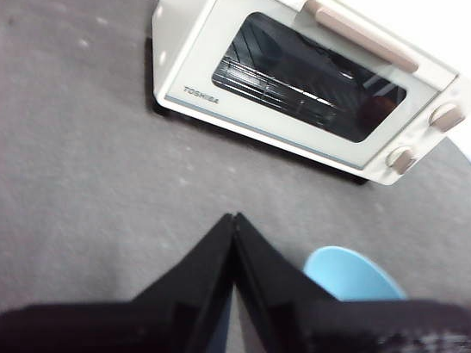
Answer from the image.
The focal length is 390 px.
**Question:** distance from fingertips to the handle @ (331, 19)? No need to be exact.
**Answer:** 28 cm

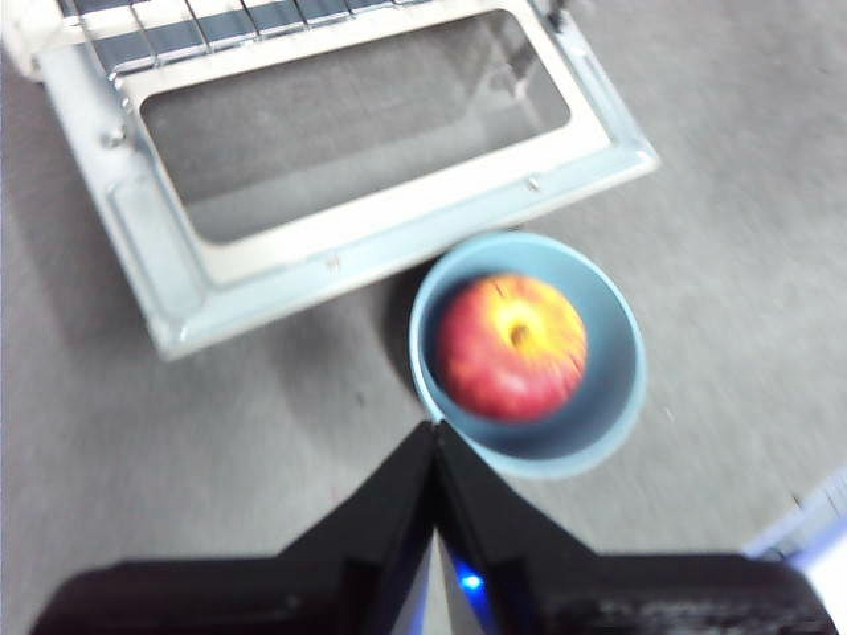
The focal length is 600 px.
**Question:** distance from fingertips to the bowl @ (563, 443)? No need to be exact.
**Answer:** 18 cm

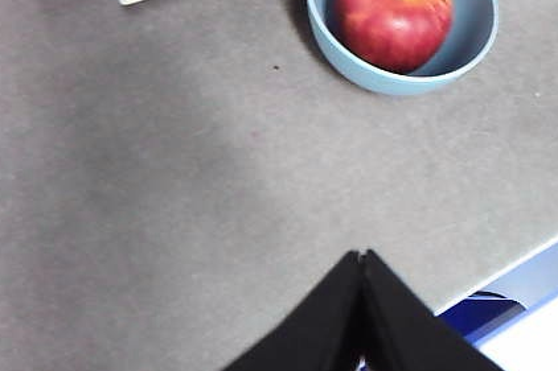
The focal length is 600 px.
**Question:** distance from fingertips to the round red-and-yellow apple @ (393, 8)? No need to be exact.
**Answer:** 24 cm

